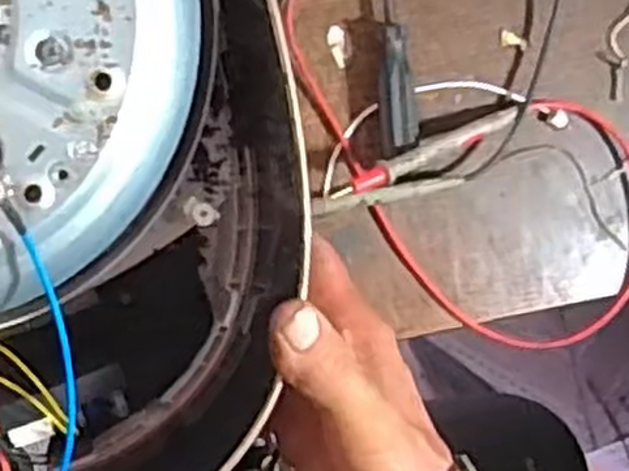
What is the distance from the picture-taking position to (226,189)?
0.44 metres

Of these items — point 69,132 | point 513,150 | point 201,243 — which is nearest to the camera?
point 69,132

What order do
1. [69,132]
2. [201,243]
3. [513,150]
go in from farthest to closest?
1. [513,150]
2. [201,243]
3. [69,132]

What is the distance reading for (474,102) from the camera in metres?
0.51

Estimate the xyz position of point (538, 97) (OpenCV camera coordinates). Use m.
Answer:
(0.115, -0.073, 0.516)

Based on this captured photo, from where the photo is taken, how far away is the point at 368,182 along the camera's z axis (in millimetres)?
465

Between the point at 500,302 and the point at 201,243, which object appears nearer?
the point at 201,243

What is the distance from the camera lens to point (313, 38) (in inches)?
19.30

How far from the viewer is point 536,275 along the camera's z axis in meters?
0.52

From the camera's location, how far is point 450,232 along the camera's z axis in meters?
0.52

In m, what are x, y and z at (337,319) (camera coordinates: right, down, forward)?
(0.009, 0.034, 0.395)

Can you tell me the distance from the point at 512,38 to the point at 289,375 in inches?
10.21

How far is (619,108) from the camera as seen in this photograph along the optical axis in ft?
1.73

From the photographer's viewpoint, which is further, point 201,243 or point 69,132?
point 201,243

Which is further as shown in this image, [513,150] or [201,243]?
[513,150]

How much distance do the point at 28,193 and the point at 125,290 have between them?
0.412 feet

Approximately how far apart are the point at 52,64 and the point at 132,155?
0.137ft

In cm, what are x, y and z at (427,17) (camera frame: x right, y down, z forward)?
(5.7, -11.3, 50.3)

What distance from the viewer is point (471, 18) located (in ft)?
1.67

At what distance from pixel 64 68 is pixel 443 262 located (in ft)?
0.88

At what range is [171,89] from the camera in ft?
1.09

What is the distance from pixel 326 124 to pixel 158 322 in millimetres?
142
